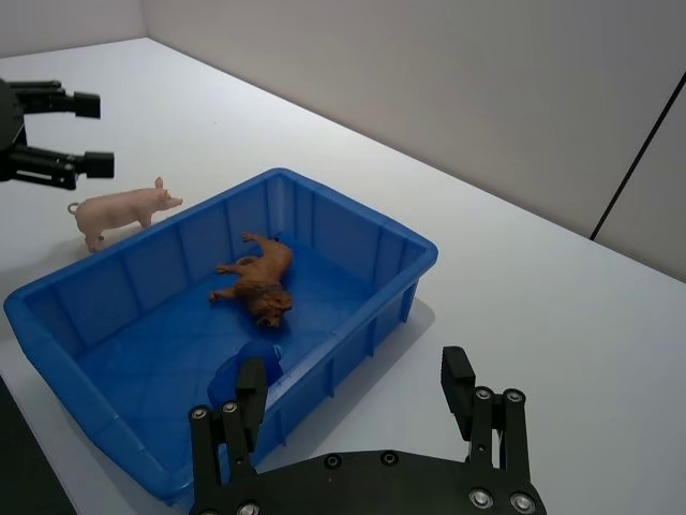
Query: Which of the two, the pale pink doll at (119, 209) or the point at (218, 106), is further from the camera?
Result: The point at (218, 106)
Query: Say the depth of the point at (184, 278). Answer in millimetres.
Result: 355 mm
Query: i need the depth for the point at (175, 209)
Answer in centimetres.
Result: 45.8 cm
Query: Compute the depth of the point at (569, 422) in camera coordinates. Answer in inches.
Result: 11.8 in
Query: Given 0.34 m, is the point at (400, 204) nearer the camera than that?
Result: Nope
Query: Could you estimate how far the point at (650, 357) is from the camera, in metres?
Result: 0.349 m
